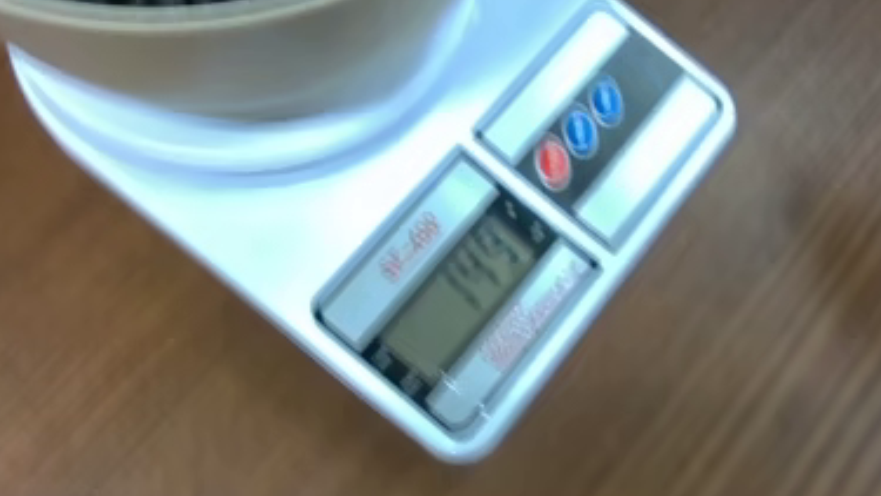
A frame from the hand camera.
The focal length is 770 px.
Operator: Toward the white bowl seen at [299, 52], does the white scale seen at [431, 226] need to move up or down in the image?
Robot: Up.
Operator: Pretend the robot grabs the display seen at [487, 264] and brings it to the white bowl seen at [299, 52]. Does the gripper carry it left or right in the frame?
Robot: Left.
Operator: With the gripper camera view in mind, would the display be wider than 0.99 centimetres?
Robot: Yes.
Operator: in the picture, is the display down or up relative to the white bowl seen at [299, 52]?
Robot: Down.
